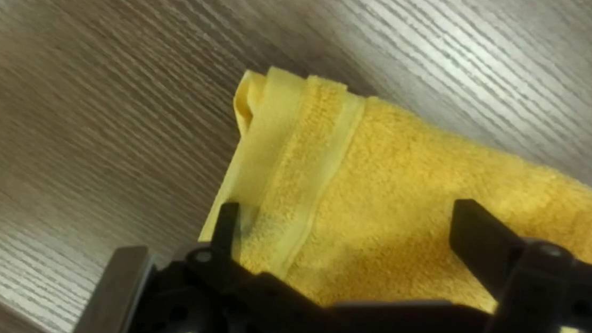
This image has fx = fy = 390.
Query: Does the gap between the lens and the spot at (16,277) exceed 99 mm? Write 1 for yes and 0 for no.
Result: 1
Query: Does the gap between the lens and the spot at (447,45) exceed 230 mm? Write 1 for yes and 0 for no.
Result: 0
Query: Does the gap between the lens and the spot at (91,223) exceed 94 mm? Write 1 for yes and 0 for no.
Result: 1
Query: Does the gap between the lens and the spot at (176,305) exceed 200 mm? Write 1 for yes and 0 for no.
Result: 0
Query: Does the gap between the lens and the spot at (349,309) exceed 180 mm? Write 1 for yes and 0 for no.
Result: 0
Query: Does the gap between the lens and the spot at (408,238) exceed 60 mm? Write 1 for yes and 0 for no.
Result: 1
